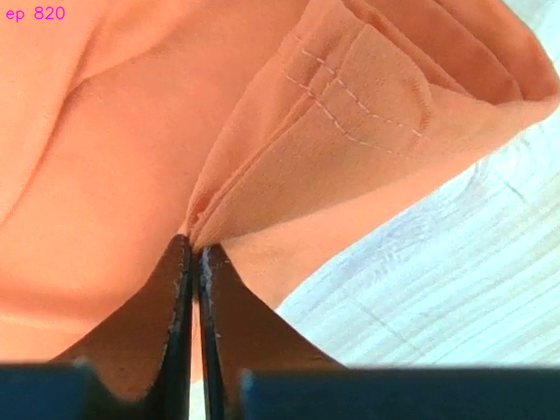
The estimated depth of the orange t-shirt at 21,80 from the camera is 0.202 metres.
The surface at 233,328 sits 0.090 metres from the camera.
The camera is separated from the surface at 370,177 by 0.154 metres.
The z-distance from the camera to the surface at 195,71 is 0.188 metres.
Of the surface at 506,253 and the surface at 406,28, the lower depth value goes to the surface at 406,28.
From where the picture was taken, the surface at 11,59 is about 0.199 metres away.
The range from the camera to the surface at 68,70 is 0.189 metres.
